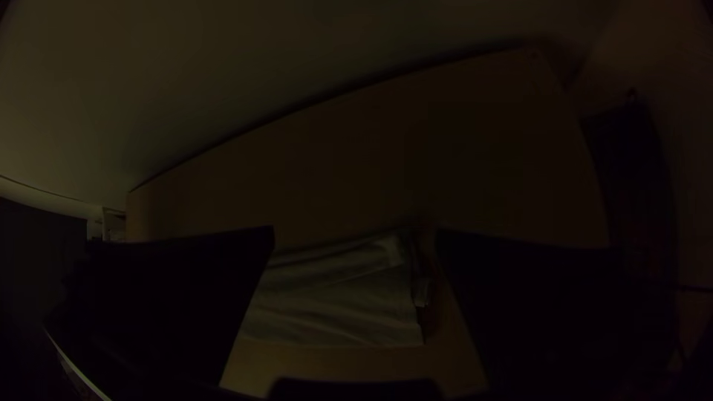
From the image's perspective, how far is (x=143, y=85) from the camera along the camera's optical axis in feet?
0.945

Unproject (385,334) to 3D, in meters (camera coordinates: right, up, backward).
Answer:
(0.042, -0.227, -0.296)

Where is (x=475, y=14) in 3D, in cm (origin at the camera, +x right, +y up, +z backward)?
(18.2, 23.5, -30.3)

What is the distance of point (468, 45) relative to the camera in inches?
14.48

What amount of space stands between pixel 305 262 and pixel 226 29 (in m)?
0.340

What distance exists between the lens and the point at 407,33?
33.5 centimetres

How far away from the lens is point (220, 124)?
0.465 m

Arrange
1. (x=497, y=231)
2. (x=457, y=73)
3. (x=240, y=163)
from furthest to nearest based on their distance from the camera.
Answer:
(x=240, y=163) > (x=457, y=73) > (x=497, y=231)

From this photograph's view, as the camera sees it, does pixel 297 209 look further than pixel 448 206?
Yes

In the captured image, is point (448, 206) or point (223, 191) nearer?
point (448, 206)

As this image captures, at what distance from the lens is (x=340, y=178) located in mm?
368

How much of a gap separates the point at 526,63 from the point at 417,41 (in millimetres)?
180

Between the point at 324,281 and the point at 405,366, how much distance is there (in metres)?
0.177

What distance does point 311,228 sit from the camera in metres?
0.366

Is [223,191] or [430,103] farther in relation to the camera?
[223,191]

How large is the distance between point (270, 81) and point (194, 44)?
0.146 meters

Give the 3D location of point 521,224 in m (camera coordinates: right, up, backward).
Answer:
(0.215, -0.071, -0.273)

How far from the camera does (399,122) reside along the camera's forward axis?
0.357 m

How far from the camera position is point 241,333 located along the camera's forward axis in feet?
1.206

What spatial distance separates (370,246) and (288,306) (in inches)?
6.43

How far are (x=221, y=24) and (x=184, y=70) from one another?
0.108m

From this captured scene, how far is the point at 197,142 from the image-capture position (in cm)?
50.3

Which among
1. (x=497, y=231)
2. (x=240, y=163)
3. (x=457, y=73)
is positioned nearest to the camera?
(x=497, y=231)
